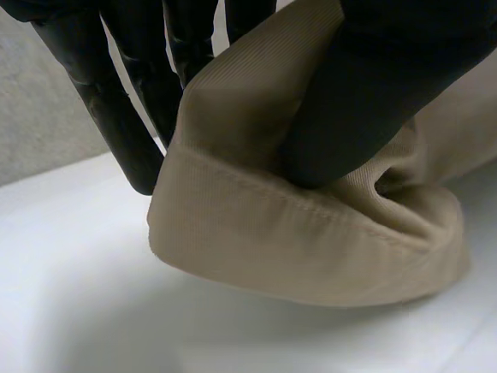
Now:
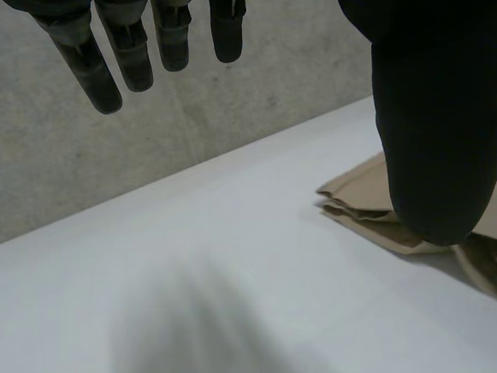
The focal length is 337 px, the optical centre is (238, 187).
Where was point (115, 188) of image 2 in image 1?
[37, 163]
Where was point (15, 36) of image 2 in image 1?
out of view
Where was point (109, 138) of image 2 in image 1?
[30, 96]
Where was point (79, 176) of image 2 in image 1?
out of view
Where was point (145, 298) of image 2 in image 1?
[74, 314]
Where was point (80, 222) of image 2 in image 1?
out of view
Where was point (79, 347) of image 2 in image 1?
out of view
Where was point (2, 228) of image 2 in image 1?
out of view
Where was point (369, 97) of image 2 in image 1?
hidden
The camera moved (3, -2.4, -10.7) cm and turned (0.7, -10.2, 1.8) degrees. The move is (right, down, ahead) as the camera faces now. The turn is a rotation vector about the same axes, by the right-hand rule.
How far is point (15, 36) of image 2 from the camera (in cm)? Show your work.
Same point in image 1: out of view, so can't triangulate
Depth ≈ 54.8 cm
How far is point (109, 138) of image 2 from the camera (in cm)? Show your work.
Same point in image 1: (30, 96)
Lens distortion: small
With the camera's turn undone = (30, 96) rotated by (-0.7, 10.2, -1.8) degrees = (103, 113)
Parallax in y = 113 - 138 = -25 px
Pixels from centre = 113 - 187 = -74 px
Depth = (focal length × move down - pixels from centre × move ahead) / parallax = (337 × (-2.4) - (-74) × (-10.7)) / (-25) = (-808.8 - 791.8) / (-25) = -1600.6 / (-25) = 64.0 cm
